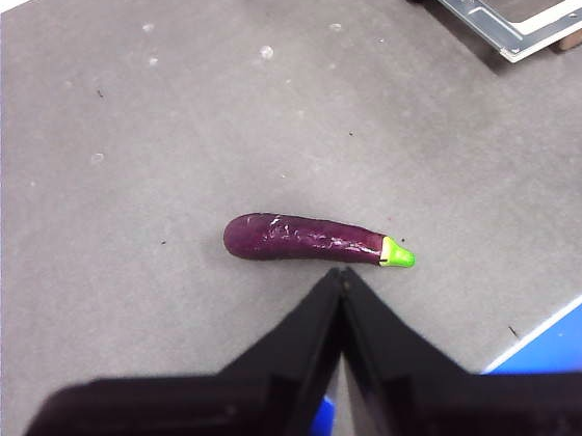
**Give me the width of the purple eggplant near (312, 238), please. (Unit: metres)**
0.033

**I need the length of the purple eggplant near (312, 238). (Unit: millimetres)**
153

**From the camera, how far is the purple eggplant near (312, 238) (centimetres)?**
39.9

